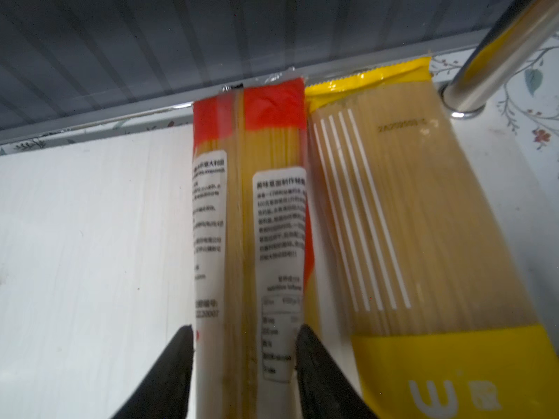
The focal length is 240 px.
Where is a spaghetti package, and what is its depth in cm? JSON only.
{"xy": [454, 351], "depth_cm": 9.8}
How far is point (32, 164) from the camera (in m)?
0.218
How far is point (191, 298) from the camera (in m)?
0.153
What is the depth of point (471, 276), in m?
0.107
